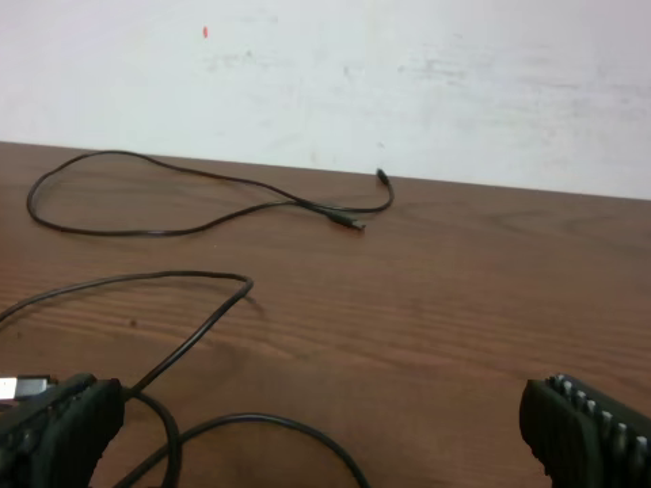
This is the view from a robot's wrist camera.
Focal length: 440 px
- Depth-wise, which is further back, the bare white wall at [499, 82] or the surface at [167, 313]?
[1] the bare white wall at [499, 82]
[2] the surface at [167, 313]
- 1
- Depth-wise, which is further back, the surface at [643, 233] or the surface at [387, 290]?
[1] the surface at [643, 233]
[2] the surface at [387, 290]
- 1
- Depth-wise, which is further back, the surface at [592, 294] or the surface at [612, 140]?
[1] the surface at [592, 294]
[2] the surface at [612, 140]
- 2
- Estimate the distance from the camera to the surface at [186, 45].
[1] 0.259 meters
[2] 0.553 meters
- 2
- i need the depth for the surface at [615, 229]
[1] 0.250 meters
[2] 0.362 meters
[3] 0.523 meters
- 3
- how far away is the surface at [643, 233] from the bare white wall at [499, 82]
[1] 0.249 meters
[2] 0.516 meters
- 1
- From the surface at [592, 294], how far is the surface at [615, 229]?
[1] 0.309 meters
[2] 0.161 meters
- 2
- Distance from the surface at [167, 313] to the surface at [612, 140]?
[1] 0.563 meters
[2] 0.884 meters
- 1
